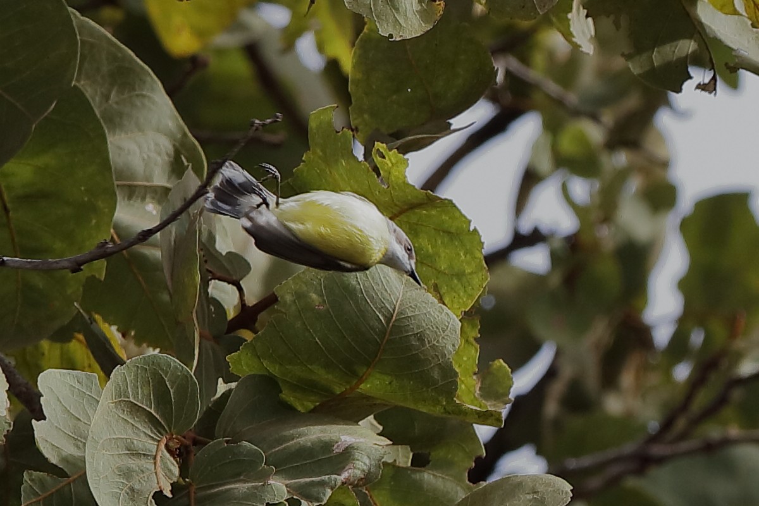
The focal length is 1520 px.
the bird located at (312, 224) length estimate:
9.3 cm.
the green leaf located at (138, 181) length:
15.4 cm.
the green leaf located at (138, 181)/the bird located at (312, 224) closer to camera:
The bird.
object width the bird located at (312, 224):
3.3 cm.
